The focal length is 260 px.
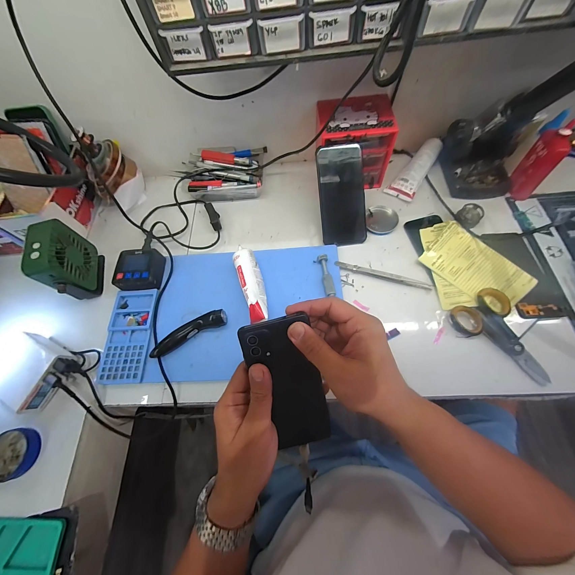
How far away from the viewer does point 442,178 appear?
1.704 feet

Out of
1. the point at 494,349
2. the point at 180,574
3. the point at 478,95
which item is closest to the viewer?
the point at 180,574

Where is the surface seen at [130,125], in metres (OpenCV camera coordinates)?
(-0.296, -0.305, 0.480)

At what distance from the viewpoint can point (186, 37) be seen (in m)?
0.290

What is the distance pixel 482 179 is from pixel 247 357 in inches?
21.99

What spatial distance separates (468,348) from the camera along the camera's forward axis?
1.226ft

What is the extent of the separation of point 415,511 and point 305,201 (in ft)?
1.684

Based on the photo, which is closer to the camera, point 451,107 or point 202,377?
point 202,377

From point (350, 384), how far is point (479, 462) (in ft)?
0.504

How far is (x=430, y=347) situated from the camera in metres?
0.379

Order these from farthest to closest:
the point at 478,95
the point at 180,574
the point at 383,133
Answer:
1. the point at 478,95
2. the point at 383,133
3. the point at 180,574

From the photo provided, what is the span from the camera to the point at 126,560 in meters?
0.485

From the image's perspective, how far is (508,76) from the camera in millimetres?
428

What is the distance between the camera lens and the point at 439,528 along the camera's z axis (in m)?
0.303

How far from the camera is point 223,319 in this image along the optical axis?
0.391 m

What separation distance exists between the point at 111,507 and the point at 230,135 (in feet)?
2.251

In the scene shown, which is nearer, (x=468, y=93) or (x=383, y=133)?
(x=383, y=133)

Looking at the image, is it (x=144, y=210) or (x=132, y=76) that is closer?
(x=132, y=76)

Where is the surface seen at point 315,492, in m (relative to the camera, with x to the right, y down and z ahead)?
(0.038, 0.282, 0.351)

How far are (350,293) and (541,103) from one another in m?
0.376

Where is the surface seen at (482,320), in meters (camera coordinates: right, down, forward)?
(0.282, 0.047, 0.370)

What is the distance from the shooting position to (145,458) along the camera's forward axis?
0.544 m

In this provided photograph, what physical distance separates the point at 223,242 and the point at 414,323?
359mm
